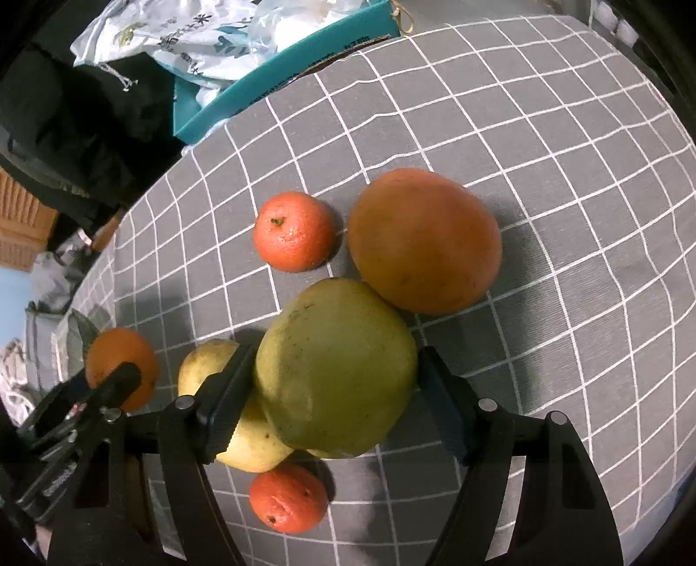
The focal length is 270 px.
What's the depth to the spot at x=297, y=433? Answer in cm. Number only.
8.3
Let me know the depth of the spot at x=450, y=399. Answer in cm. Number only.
7.5
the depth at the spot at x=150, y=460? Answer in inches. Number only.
6.8
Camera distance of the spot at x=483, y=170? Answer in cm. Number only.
12.8
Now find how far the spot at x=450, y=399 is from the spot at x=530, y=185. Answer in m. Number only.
0.125
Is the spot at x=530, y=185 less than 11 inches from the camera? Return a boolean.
true
